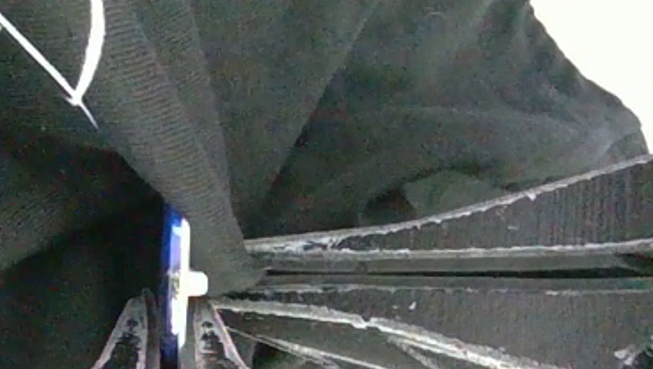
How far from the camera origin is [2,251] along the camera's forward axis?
12.4cm

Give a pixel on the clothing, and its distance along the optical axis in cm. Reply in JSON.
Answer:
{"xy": [272, 61], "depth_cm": 16.1}

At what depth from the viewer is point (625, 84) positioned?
32.6cm

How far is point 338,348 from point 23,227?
58 millimetres

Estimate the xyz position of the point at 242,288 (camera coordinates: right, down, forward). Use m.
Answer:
(-0.016, 0.019, 0.139)

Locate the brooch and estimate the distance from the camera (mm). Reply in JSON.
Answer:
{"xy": [174, 258], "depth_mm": 125}

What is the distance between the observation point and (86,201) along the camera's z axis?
134 millimetres

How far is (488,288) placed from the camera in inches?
4.94

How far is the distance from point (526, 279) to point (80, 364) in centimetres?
8.1

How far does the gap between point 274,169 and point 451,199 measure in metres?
0.06

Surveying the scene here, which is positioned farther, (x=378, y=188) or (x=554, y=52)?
(x=554, y=52)

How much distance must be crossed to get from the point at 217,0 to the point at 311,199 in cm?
5.1

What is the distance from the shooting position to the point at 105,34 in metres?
0.11

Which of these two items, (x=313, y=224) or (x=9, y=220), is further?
(x=313, y=224)

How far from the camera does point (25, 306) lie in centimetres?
13.1

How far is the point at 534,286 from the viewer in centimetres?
12.3

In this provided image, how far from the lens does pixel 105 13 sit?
108mm

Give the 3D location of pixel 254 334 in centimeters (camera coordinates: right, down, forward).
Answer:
(-1.3, 2.7, 13.7)
